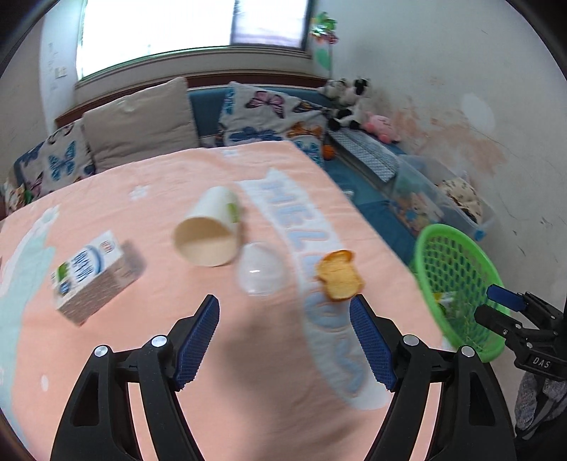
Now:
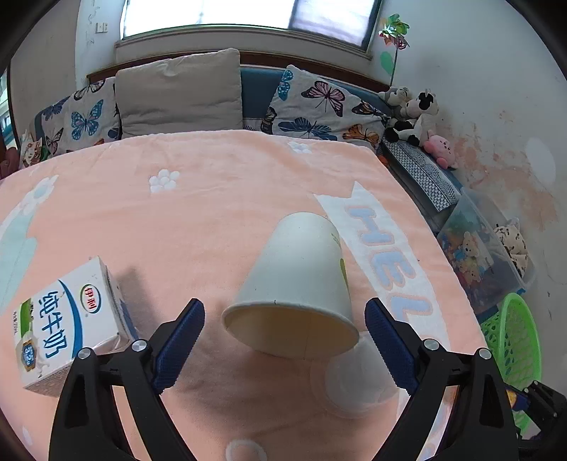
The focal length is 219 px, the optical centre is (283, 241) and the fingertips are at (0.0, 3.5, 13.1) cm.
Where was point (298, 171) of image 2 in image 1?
[227, 168]
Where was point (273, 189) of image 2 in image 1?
[209, 183]
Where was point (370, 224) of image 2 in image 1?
[278, 191]
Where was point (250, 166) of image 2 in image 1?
[194, 172]
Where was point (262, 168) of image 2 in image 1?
[202, 172]
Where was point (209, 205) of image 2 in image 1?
[169, 200]
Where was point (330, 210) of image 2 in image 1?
[247, 188]
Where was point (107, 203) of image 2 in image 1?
[104, 212]
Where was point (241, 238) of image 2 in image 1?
[188, 213]
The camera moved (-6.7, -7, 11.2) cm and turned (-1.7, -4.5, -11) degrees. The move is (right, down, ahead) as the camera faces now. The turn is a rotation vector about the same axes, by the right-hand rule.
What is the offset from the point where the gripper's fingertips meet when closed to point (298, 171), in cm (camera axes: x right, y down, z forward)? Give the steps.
Same point in image 1: (227, 168)
Lens distortion: too large to triangulate
Depth by eye ≈ 27.8 cm
Right of the camera ≈ 2.0 cm
Down from the camera ≈ -9.3 cm
Offset = (right, down, depth) − fingertips = (2.0, -9.3, 27.8) − (0.0, 3.5, 13.1) = (2.0, -12.8, 14.7) cm
Between the fingers? no
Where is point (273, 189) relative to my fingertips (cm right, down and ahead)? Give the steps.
Same point in image 1: (209, 183)
Lens distortion: too large to triangulate
Depth by eye ≈ 24.4 cm
Right of the camera = (x − centre x) × depth ÷ focal length = (273 − 283) × 24.4 ÷ 219 = -1.1 cm
Down from the camera = (y − centre y) × depth ÷ focal length = (189 − 241) × 24.4 ÷ 219 = -5.8 cm
Offset = (right, down, depth) − fingertips = (-1.1, -5.8, 24.4) − (0.0, 3.5, 13.1) = (-1.1, -9.3, 11.3) cm
Between the fingers? no
